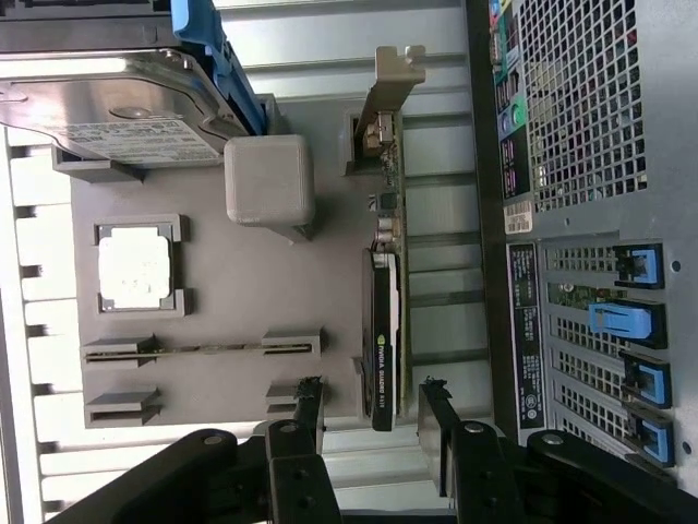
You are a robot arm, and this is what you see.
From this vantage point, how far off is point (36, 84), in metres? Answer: 0.141 m.
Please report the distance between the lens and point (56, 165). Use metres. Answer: 0.240 m.
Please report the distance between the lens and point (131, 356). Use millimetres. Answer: 252 mm.
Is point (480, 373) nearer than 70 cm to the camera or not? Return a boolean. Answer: True
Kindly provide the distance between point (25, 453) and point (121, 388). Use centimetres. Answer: 8.7 cm.
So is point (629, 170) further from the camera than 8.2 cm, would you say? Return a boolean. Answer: True
